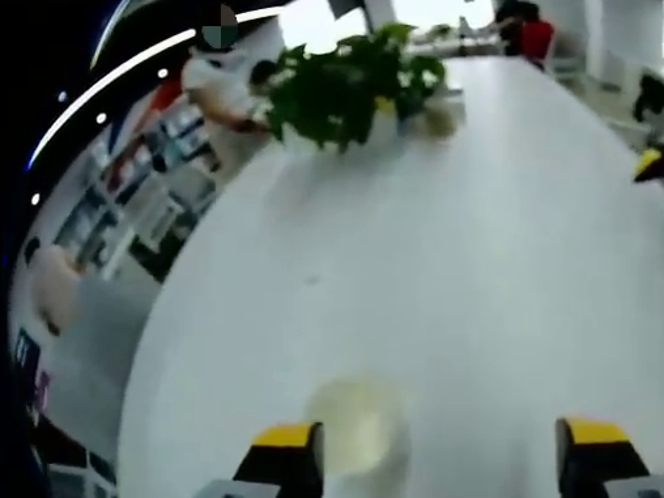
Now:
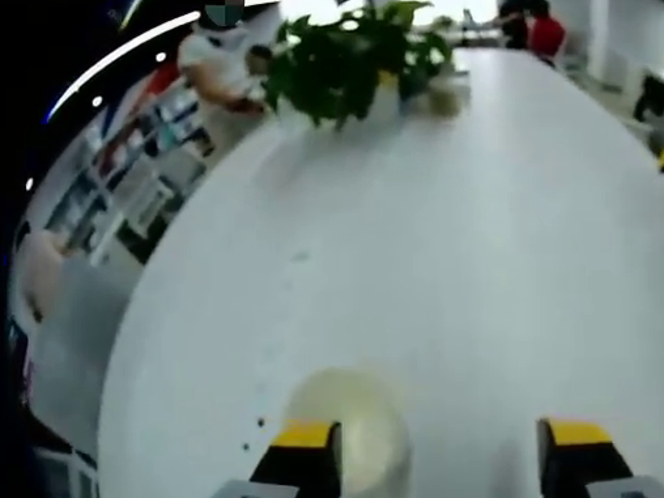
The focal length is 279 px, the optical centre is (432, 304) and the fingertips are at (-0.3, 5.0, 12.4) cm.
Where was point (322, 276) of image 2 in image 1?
[331, 291]
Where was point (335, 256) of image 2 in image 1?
[342, 276]
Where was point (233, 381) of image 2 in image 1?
[250, 390]
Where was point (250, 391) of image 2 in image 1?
[264, 398]
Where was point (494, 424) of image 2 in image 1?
[495, 427]
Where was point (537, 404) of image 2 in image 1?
[537, 406]
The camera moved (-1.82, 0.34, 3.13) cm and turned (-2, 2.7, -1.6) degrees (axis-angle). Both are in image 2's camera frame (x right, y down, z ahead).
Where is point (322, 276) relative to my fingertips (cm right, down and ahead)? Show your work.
In image 1: (331, 291)
Lens distortion: small
Without the rotation = (331, 291) rotated by (2, -2.7, 1.6) degrees = (316, 278)
Disparity in x = 316 - 322 = -6 px, too small to triangulate
Estimated depth ≈ 29.5 cm
Right of the camera ≈ -12.4 cm
Down from the camera ≈ -3.2 cm
Offset = (right, down, depth) - fingertips = (-12.4, -3.2, 29.5) - (-0.3, 5.0, 12.4) = (-12.1, -8.2, 17.1) cm
Between the fingers? no
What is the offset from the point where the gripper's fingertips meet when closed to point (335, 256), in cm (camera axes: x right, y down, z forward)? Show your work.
In image 1: (342, 276)
Lens distortion: small
Without the rotation = (342, 276) rotated by (2, -2.7, 1.6) degrees = (328, 263)
Disparity in x = 328 - 335 = -7 px, too small to triangulate
Estimated depth ≈ 30.8 cm
Right of the camera ≈ -11.4 cm
Down from the camera ≈ -5.6 cm
Offset = (right, down, depth) - fingertips = (-11.4, -5.6, 30.8) - (-0.3, 5.0, 12.4) = (-11.1, -10.6, 18.4) cm
Between the fingers? no
